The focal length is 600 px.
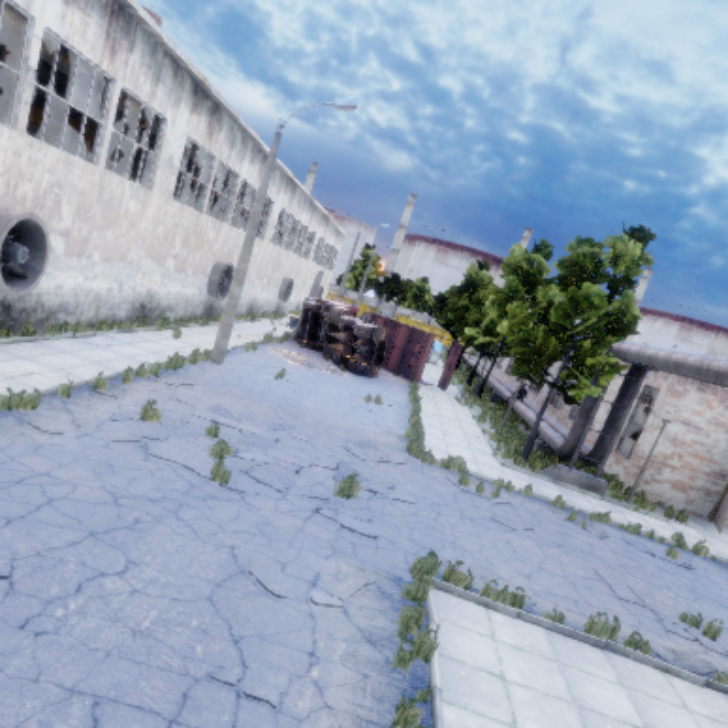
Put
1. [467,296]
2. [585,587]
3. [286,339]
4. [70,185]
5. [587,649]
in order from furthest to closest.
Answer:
[467,296] → [286,339] → [70,185] → [585,587] → [587,649]

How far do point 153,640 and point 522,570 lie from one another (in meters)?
8.19

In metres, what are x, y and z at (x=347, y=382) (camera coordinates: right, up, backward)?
(-0.91, -1.03, -28.97)

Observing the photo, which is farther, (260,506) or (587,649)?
(260,506)

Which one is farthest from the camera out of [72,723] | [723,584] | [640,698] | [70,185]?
[70,185]

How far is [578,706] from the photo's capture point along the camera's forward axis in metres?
7.87

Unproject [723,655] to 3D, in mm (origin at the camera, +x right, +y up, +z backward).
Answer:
(6739, -5543, -11303)

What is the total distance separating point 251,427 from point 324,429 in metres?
3.12

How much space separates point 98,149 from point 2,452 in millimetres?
13070

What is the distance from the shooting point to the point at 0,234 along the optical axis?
14920mm

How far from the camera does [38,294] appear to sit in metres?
18.1

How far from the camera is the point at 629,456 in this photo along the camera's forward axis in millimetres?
27483

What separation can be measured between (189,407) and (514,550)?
897 centimetres

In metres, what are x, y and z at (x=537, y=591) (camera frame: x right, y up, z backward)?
(3.27, -4.39, -11.33)

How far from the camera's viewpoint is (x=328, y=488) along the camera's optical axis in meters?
13.2

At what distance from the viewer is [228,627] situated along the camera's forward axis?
6.95m

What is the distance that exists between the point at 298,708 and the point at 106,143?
18.8 meters

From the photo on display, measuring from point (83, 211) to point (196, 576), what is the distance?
15.4 meters

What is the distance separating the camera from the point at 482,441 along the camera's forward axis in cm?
2541

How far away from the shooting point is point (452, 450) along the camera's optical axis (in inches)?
849

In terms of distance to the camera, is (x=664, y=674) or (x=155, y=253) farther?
(x=155, y=253)

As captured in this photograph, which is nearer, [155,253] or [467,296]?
[155,253]

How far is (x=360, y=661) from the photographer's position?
23.6ft
